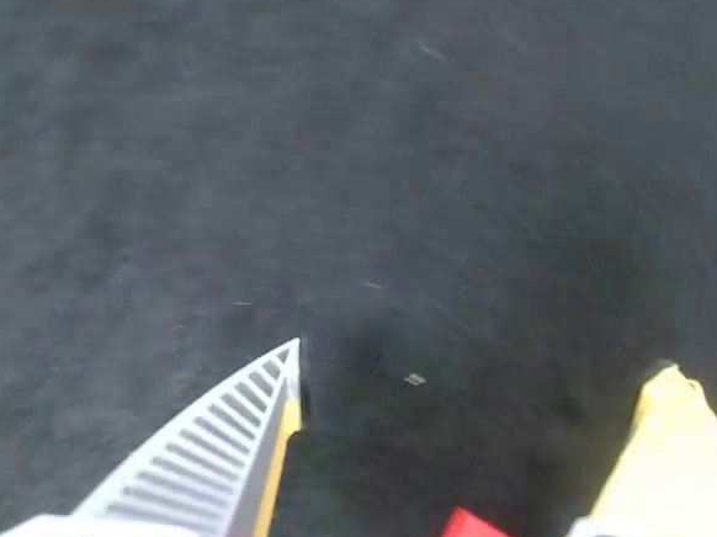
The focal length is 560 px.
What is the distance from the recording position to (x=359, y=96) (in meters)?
0.159

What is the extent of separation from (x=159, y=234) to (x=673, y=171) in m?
0.155

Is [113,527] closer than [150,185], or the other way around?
[113,527]

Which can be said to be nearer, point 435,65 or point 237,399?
point 237,399

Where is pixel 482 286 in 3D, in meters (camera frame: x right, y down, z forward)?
(0.036, 0.005, 0.165)

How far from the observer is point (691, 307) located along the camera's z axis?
7.03 inches

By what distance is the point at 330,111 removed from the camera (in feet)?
0.516

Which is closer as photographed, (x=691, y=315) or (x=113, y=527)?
(x=113, y=527)

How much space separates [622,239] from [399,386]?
0.082 m

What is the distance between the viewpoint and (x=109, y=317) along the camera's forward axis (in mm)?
143

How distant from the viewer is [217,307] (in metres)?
0.149

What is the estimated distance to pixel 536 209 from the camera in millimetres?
169

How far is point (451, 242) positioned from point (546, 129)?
45mm

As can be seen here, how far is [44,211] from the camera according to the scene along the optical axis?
14.1cm

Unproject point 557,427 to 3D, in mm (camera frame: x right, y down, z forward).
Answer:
(58, 47, 167)

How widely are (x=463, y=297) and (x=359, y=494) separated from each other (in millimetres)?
62

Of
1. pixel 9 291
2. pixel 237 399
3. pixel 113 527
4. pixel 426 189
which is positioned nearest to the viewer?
pixel 113 527

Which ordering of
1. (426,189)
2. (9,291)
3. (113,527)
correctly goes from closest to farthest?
(113,527) → (9,291) → (426,189)

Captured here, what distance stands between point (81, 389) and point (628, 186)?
0.167 meters

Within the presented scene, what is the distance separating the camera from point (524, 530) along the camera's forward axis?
0.164 m

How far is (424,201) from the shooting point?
0.531ft

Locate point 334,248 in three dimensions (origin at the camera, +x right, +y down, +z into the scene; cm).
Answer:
(-0.7, -0.6, 15.6)

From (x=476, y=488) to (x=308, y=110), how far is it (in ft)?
0.385
